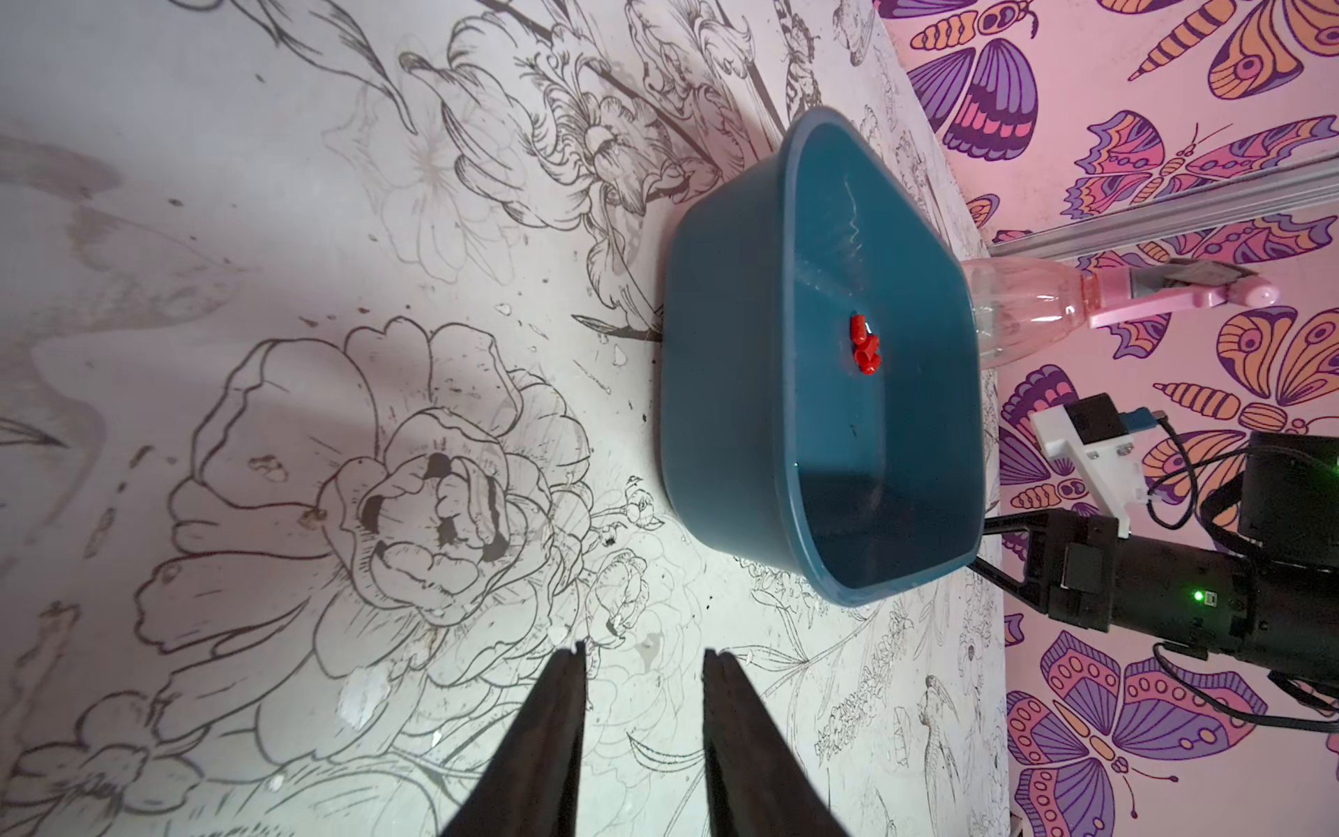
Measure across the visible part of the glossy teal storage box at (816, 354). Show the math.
Actual span ≈ 14.6 cm
Opposite edges: (804, 114), (829, 599)
Apparent span = sqrt((829 - 804)^2 + (599 - 114)^2) = 486 px
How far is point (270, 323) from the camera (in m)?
0.108
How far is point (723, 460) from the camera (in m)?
0.152
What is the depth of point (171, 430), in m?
0.095
